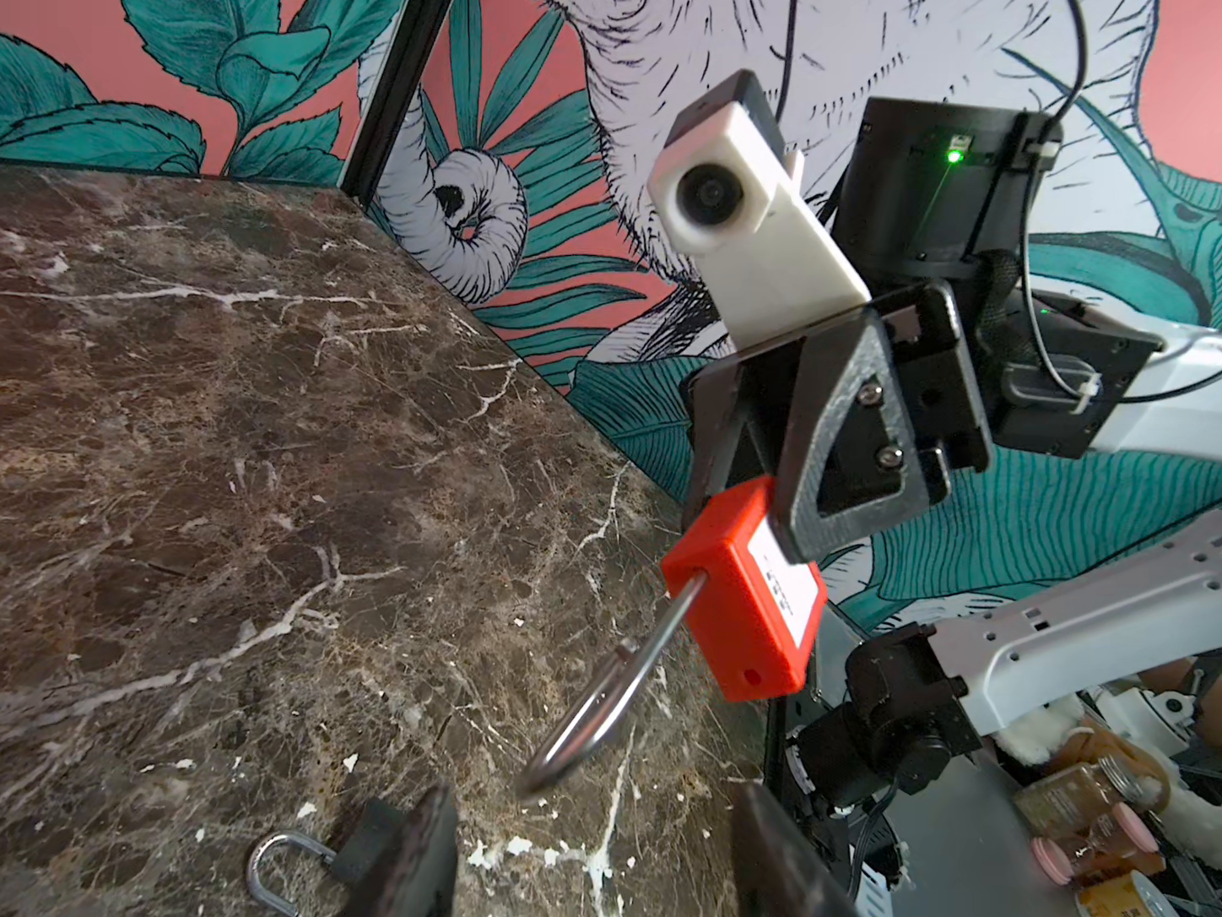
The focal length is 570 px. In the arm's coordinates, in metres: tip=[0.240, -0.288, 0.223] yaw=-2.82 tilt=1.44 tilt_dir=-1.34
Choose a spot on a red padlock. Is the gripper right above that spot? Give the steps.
Red padlock: at (759, 603)
Going straight down, the gripper lands: below the picture
Offset right in the picture ~ 0.032 m
Offset up in the picture ~ 0.043 m
Picture right, in the arm's axes = (cos(yaw), sin(yaw)) = (cos(-2.82), sin(-2.82)) = (-0.949, -0.316)
Picture up, in the arm's axes = (-sin(yaw), cos(yaw)) = (0.316, -0.949)
Move = offset right * picture right + offset up * picture up = 0.032 * (-0.949, -0.316) + 0.043 * (0.316, -0.949) = (-0.017, -0.051) m
Target = tip + move = (0.240, -0.288) + (-0.017, -0.051) = (0.223, -0.339) m
Distance to move = sqrt((-0.017)**2 + (-0.051)**2) = 0.054 m
Lined up (within 0.02 m)? 0.054 >= 0.02, so no
